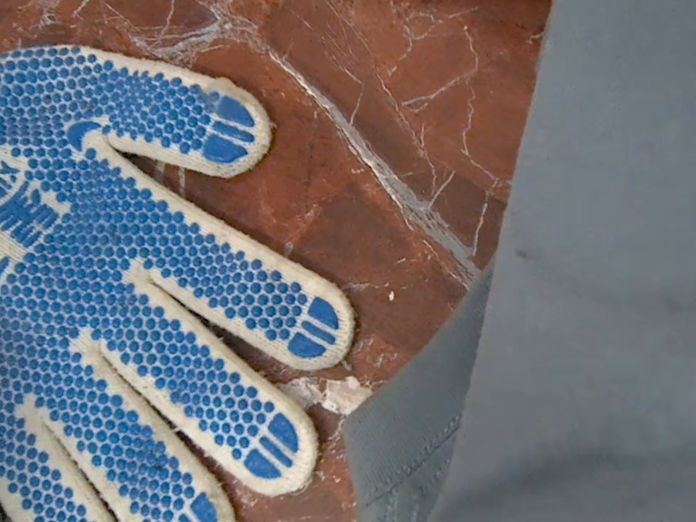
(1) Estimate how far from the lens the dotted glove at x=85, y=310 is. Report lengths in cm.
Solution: 21.3 centimeters
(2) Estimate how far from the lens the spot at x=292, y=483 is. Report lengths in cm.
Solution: 18.2 centimeters
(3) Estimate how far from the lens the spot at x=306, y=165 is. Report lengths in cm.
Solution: 20.9 centimeters
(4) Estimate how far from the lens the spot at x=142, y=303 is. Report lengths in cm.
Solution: 20.7 centimeters
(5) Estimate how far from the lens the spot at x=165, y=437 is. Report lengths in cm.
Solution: 19.7 centimeters
